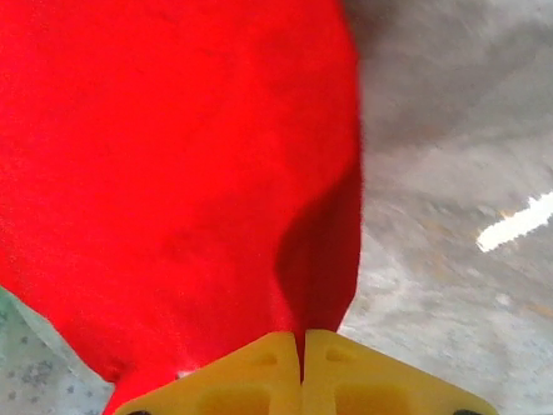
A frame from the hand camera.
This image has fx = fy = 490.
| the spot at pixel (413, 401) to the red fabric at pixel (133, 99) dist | 204 mm |
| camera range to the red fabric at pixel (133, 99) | 235 mm |
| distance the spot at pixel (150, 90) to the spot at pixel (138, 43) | 22 mm |
